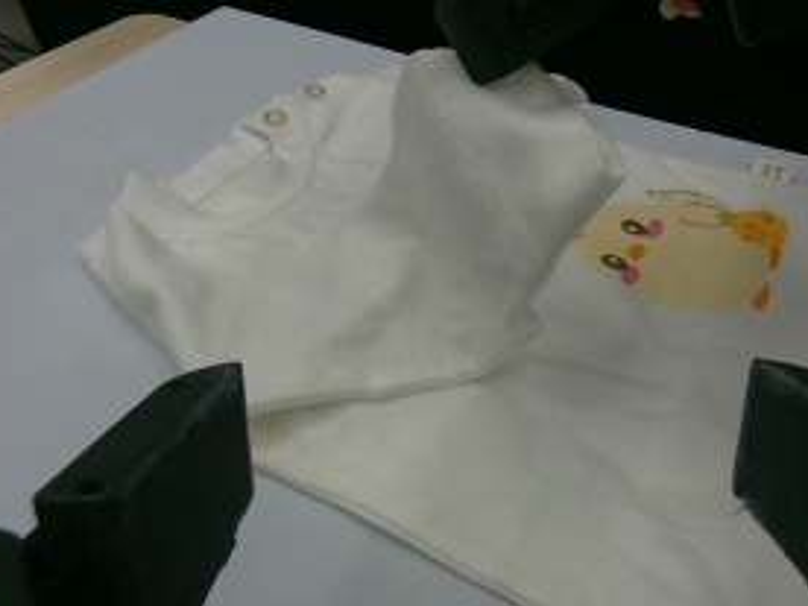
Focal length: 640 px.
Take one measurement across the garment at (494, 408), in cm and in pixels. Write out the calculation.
True size ≈ 14.0 cm
Edges: (439, 560), (597, 129)
Size in pixels = √((597 − 439)² + (560 − 129)²) = 459 px
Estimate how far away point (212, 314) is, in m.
0.263
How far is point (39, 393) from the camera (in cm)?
24.7
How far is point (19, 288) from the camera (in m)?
0.285
